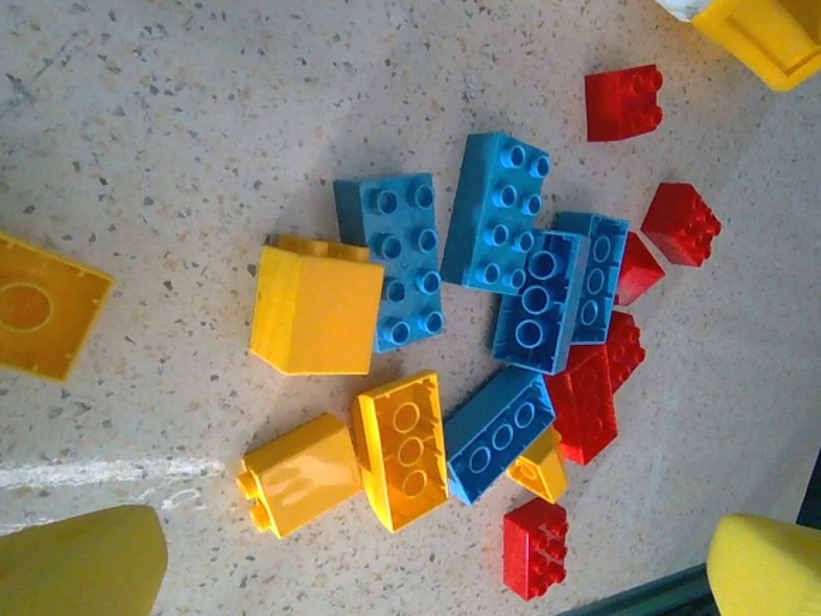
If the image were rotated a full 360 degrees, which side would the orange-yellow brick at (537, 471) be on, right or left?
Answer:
right
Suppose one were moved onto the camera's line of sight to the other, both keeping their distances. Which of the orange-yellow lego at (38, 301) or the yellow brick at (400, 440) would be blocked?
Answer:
the yellow brick
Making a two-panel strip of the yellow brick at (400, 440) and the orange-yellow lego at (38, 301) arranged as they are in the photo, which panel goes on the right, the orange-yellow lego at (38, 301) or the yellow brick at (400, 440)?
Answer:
the yellow brick
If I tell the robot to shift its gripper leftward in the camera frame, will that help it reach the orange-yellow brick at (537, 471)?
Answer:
no
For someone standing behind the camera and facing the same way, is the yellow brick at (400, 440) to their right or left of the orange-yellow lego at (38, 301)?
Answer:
right
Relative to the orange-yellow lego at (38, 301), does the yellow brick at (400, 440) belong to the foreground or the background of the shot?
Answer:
the background
